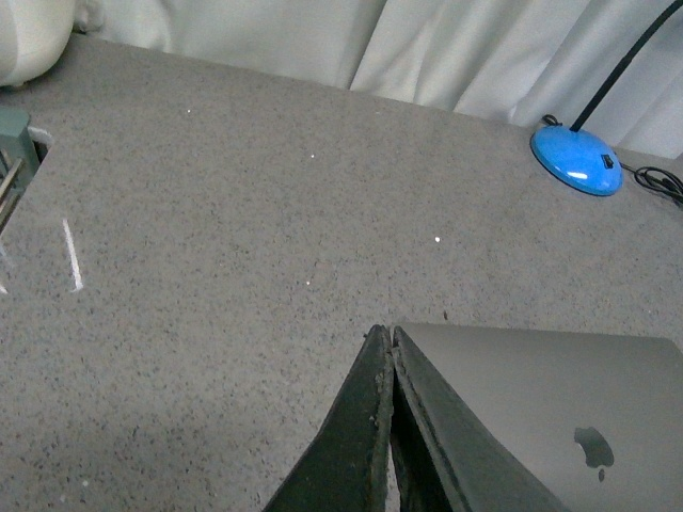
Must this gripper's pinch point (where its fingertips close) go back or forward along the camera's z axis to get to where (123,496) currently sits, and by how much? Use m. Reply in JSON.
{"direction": "forward", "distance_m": 0.128}

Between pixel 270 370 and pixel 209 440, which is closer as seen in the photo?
pixel 209 440

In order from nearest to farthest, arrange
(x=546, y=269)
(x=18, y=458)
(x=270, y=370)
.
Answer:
(x=18, y=458), (x=270, y=370), (x=546, y=269)

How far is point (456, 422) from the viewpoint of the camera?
6.8cm

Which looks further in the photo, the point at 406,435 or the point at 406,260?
the point at 406,260

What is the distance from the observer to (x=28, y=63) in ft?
1.237

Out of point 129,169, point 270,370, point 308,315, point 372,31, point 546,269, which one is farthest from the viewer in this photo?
point 372,31

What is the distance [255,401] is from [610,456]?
268 mm

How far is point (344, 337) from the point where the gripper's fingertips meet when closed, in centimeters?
23.3

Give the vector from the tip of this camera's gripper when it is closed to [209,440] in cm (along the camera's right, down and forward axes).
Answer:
(-9.1, 9.1, 15.7)

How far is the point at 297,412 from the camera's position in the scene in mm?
285

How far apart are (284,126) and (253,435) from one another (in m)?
0.340

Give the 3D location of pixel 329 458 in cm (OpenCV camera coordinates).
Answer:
(-0.2, 2.8, 6.1)

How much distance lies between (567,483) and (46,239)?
0.416 m

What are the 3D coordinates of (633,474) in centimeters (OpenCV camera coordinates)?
(21.7, 15.8, 31.3)

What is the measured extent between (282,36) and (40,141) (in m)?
0.286

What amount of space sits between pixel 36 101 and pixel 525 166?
22.31 inches

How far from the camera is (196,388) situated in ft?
0.907

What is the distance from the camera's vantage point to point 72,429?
0.243 meters

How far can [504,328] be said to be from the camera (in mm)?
383

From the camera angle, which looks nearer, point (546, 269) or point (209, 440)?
point (209, 440)

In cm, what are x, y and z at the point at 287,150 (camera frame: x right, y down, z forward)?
(-5.7, -11.9, 45.6)

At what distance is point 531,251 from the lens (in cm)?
46.2

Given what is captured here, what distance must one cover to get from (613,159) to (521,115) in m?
0.141

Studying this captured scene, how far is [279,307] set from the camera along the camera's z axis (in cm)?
33.2

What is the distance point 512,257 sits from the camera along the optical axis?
44.7 cm

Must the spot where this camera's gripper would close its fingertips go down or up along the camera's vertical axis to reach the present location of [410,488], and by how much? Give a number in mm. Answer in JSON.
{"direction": "down", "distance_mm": 23}
